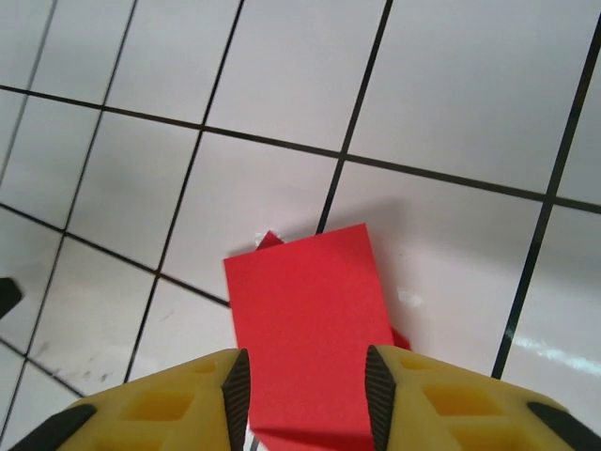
Give me the range from the camera to point column 61, row 330. A rough figure will do. Tell me briefly.

27 cm from the camera.

Give me the range from the camera to point column 115, row 67. A rough figure will do. Tell me briefly.

28 cm from the camera.

Give me the range from the camera to point column 337, row 300. A rough figure will do. Tell me briefly.

18 cm from the camera.

Give me the range from the camera to point column 378, row 54. A rough figure will do. Tell me briefly.

20 cm from the camera.

Give me the range from the camera to point column 200, row 219. A rough figure will do. Tell me briefly.

23 cm from the camera.

Give me the range from the camera to point column 583, row 303. A rough figure will do. Tell me briefly.

15 cm from the camera.

Check: point column 534, row 431 nearer than 12 cm to camera? Answer yes or no.

yes

Find the real distance, not the image one, between point column 583, row 303 and point column 61, row 330. A rough figure will do. Tell me briefly.

I get 32 cm.

